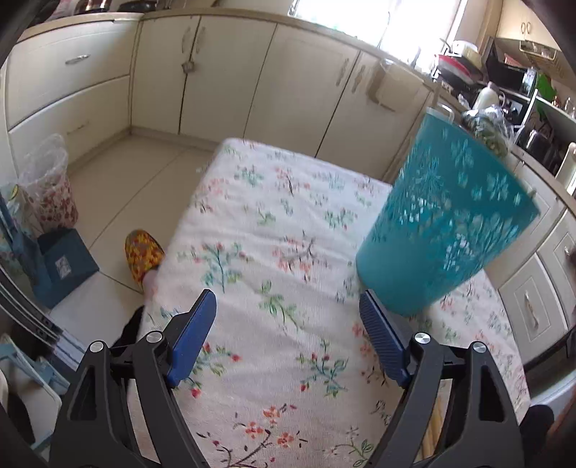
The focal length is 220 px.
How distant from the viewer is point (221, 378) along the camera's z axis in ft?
0.348

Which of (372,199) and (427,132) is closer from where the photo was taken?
(427,132)

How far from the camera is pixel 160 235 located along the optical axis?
65.8cm

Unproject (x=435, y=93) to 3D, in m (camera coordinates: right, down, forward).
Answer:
(0.689, -0.648, 0.697)

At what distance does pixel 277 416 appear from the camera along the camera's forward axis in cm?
9.8

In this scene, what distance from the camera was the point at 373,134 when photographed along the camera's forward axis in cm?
91.5

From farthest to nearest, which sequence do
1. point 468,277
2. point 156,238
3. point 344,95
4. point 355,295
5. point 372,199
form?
point 344,95
point 156,238
point 372,199
point 355,295
point 468,277

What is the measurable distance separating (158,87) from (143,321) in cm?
121.2

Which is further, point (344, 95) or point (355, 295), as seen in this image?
point (344, 95)

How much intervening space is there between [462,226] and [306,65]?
0.952 metres

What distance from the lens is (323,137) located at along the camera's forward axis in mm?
975

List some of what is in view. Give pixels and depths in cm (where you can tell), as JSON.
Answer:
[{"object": "patterned slipper", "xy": [142, 255], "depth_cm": 47.7}, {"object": "blue box", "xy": [64, 267]}, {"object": "teal cut-out basket", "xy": [446, 223], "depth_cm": 11.9}, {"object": "flowered tablecloth", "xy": [273, 230], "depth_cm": 20.8}]

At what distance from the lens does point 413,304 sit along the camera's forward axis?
0.170 m

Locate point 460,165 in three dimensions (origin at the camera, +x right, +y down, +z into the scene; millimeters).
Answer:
(107, -42, 100)

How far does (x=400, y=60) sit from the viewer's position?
637 millimetres

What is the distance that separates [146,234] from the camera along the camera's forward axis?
0.528 m

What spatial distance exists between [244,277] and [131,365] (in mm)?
112

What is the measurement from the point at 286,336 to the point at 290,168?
0.230m
